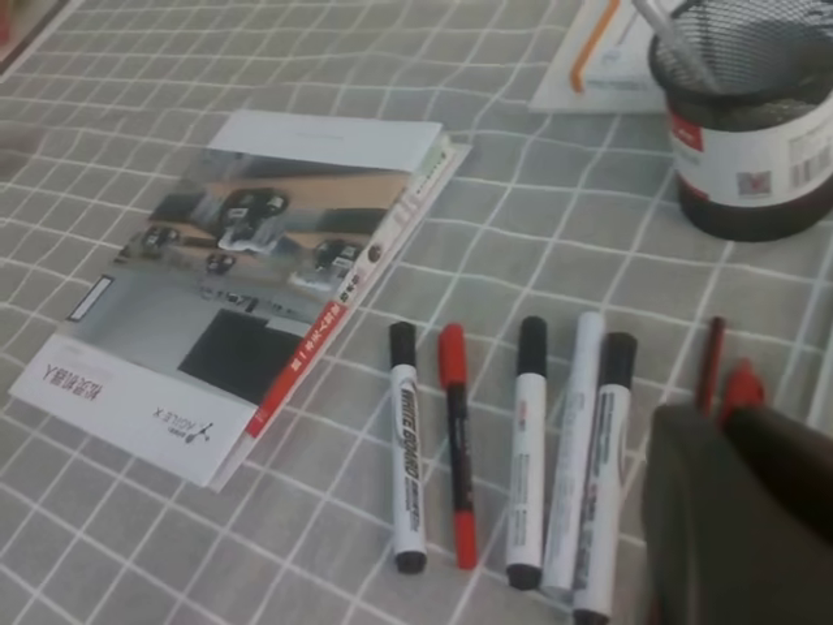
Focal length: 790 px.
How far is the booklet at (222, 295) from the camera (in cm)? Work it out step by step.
Real size ≈ 27.9 cm
Edges: (113, 443), (353, 119)
Size in pixels = √((353 − 113)² + (443 − 119)²) = 403 px
Depth = focal length × real size / size in pixels = 790 × 27.9 / 403 = 54.7 cm
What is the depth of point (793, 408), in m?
0.353
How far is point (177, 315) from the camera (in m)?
0.522
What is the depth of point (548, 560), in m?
0.347
